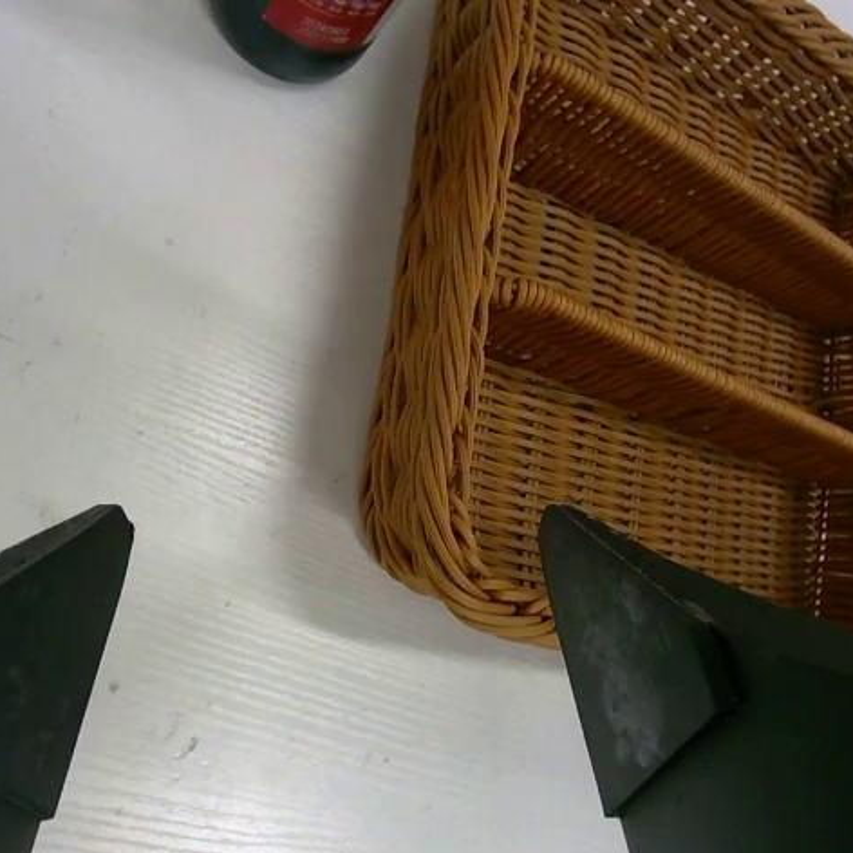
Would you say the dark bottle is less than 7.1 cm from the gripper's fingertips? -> no
